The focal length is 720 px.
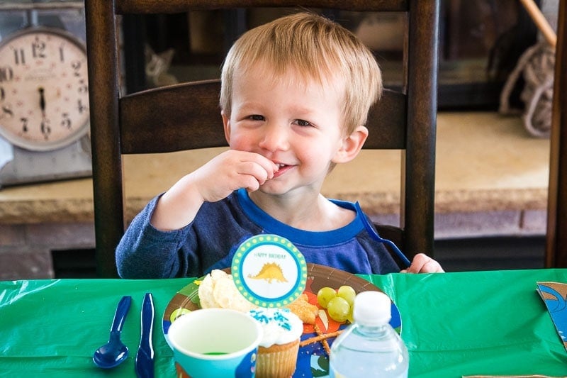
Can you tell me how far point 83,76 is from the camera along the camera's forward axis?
85.6 inches

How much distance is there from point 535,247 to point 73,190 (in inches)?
59.0

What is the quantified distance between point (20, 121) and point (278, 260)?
5.33 ft

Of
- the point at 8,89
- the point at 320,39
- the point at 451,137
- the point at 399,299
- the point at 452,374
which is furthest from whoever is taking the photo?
the point at 451,137

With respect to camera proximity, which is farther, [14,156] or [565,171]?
[14,156]

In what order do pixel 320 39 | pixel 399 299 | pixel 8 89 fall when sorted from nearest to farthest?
pixel 399 299
pixel 320 39
pixel 8 89

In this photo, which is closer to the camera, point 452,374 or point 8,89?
point 452,374

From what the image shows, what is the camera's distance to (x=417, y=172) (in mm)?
1205

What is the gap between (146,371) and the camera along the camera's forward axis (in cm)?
74

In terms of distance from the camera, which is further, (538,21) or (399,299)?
(538,21)

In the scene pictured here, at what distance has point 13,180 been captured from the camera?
2213 millimetres

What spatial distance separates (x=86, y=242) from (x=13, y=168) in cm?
31

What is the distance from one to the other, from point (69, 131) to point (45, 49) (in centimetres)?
25

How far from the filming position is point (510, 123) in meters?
2.71

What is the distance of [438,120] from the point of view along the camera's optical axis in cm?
276

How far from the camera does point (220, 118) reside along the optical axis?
1218mm

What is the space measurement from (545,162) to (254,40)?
1.55 metres

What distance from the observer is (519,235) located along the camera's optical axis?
7.68 ft

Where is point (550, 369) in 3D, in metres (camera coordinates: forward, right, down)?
(0.76, 0.28, 0.19)

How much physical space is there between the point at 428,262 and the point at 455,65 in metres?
1.82

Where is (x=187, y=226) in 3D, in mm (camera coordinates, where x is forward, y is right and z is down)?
(1067, -143, 56)

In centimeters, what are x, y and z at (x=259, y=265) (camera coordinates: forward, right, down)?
(74, -2, 8)

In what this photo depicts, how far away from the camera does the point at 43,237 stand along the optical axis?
88.3 inches
